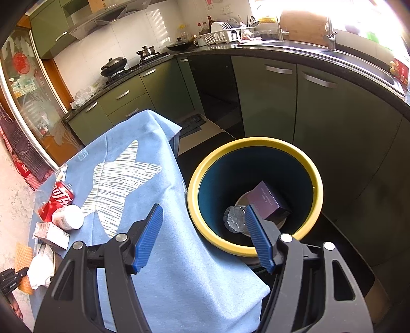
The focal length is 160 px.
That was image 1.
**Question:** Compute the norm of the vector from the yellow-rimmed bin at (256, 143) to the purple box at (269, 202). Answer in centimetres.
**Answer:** 12.6 cm.

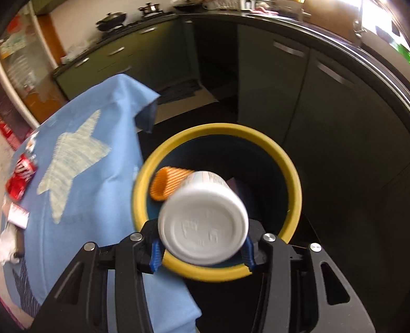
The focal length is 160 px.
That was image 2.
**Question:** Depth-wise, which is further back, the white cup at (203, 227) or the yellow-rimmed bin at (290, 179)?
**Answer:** The yellow-rimmed bin.

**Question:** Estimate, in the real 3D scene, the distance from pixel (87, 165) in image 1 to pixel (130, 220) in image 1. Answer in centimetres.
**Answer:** 28.6 cm.

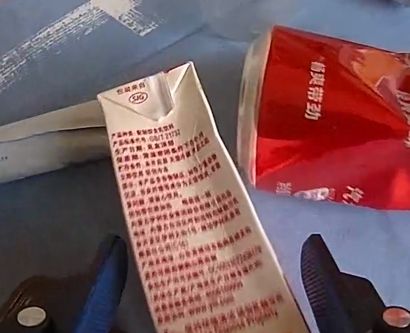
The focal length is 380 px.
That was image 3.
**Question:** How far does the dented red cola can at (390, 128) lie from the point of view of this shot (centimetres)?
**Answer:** 10.9 cm.

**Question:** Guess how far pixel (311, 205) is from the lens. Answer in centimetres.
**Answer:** 16.0 cm.

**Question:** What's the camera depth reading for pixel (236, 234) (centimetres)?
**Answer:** 10.3 cm.

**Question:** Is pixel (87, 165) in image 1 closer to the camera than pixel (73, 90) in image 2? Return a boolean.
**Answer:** True

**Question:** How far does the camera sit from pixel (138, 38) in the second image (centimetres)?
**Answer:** 98.1 cm.

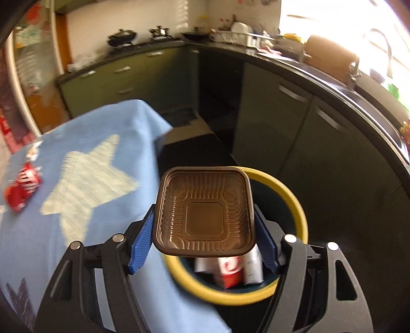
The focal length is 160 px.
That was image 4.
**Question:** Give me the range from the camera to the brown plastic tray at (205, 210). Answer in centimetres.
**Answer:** 10.5 cm.

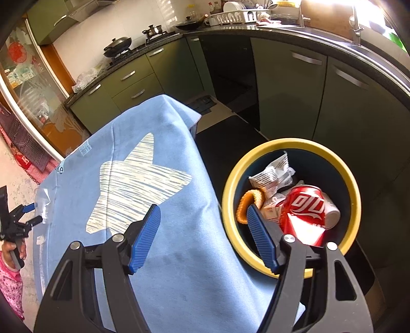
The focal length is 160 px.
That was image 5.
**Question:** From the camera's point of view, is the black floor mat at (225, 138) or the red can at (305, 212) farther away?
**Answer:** The black floor mat.

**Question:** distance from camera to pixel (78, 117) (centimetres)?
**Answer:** 113.5 cm.

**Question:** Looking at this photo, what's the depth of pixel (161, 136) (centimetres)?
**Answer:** 28.0 cm.

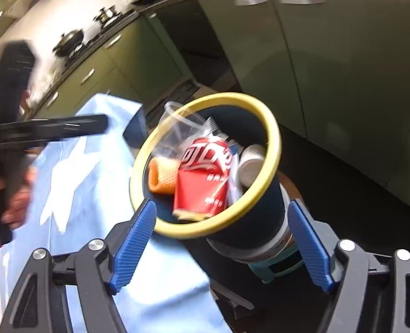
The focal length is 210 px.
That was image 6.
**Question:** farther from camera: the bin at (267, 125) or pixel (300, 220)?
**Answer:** The bin at (267, 125).

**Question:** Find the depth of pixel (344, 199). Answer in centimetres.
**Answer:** 70.1 cm.

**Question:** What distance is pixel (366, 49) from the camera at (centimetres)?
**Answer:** 30.9 cm.

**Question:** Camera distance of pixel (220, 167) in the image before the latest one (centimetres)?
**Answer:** 104.7 cm.

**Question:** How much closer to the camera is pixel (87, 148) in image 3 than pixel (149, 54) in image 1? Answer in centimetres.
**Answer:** 114.4 cm.

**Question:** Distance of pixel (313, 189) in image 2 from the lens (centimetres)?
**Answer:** 57.0 cm.

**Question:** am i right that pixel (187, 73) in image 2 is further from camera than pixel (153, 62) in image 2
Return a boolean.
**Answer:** True

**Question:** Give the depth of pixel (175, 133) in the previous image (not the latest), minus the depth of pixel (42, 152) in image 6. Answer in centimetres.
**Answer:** -21.5 cm.

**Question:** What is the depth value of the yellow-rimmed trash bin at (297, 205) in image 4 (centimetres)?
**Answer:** 23.5 cm.

